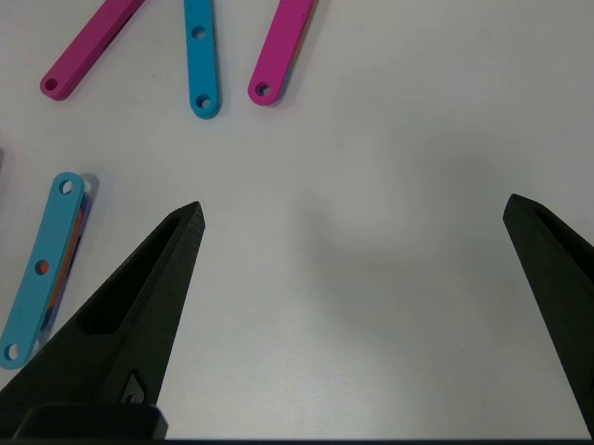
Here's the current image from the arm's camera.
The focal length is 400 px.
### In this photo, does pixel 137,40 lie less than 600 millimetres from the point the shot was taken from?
yes

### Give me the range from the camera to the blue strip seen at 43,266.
252 millimetres

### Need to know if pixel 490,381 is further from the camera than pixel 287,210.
no

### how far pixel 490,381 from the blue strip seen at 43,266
265 millimetres

